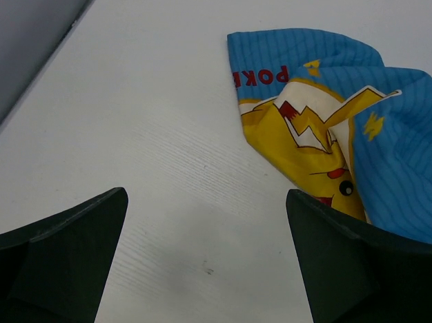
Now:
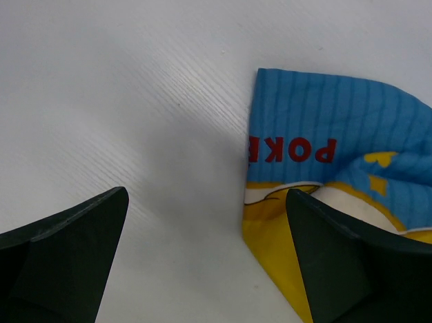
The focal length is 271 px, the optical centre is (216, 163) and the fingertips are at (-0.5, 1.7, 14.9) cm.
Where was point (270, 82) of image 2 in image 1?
[235, 40]
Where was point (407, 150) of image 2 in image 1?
[327, 56]
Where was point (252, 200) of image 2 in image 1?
[245, 111]
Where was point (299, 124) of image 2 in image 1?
[260, 61]
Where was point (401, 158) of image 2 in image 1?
[323, 60]
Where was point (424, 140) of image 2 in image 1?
[335, 50]
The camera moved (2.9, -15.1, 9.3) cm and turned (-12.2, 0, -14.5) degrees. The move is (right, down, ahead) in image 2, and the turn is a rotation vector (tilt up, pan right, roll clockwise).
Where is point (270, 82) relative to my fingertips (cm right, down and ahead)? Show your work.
In image 1: (235, 40)
Lens distortion: small
Corrected for the turn = (235, 40) rotated by (12.2, 0, 14.5) degrees = (280, -27)
Shift in y = -27 - 82 = -109 px
Pixels from centre = -27 - 163 = -190 px
Depth = (focal length × move down - pixels from centre × move ahead) / shift = (271 × (-15.1) - (-190) × 9.3) / (-109) = (-4092.1 - (-1767)) / (-109) = -2325.1 / (-109) = 21.3 cm
Right of the camera = (x - centre x) × depth / focal length = (270 - 216) × 21.3 / 271 = 4.2 cm
Down from the camera = (y - centre y) × depth / focal length = (82 - 163) × 21.3 / 271 = -6.4 cm
Offset = (right, down, depth) - fingertips = (4.2, -6.4, 21.3) - (-0.5, 1.7, 14.9) = (4.7, -8.1, 6.4) cm
Would the fingertips close on that exact spot? no
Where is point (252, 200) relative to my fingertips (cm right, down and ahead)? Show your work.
In image 1: (245, 111)
Lens distortion: small
Corrected for the turn = (245, 111) rotated by (12.2, 0, 14.5) degrees = (267, 58)
Shift in y = 58 - 200 = -142 px
Pixels from centre = 58 - 163 = -105 px
Depth = (focal length × move down - pixels from centre × move ahead) / shift = (271 × (-15.1) - (-105) × 9.3) / (-142) = (-4092.1 - (-976.5)) / (-142) = -3115.6 / (-142) = 21.9 cm
Right of the camera = (x - centre x) × depth / focal length = (252 - 216) × 21.9 / 271 = 2.9 cm
Down from the camera = (y - centre y) × depth / focal length = (200 - 163) × 21.9 / 271 = 3.0 cm
Offset = (right, down, depth) - fingertips = (2.9, 3.0, 21.9) - (-0.5, 1.7, 14.9) = (3.4, 1.3, 7.0) cm
Would the fingertips close on that exact spot? no
